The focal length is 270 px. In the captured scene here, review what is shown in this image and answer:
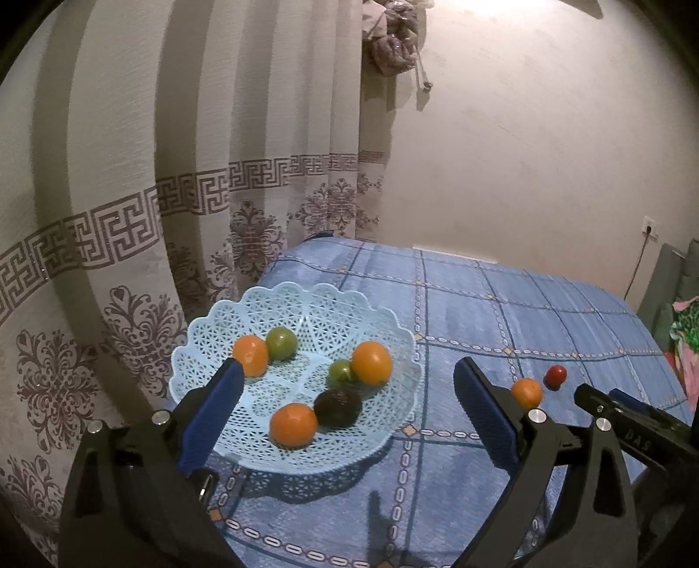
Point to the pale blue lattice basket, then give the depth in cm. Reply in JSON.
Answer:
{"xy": [205, 331], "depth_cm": 24.2}

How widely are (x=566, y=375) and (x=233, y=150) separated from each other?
56.9 centimetres

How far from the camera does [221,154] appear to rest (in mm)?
252

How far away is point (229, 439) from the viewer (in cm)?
16.7

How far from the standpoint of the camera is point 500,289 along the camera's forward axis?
0.433 metres

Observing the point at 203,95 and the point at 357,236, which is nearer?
the point at 203,95

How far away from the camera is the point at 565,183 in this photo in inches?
33.15

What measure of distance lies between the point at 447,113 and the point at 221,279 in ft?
3.562

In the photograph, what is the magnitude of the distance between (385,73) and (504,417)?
1.043 metres

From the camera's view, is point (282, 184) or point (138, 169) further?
point (282, 184)

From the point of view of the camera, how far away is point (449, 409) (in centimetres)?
23.2

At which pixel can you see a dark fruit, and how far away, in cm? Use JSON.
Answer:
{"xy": [338, 407], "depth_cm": 19.7}

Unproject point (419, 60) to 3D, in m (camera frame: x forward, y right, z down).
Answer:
(0.807, 0.305, -0.954)

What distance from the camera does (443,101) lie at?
0.873m

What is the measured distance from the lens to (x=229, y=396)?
9.0 cm

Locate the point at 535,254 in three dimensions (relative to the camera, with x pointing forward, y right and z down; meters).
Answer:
(1.036, 0.886, -0.150)

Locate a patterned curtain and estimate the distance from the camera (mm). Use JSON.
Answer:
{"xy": [130, 196], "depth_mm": 153}

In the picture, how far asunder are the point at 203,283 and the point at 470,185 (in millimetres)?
1084

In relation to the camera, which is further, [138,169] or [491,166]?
[491,166]

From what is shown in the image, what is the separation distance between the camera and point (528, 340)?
0.315 m
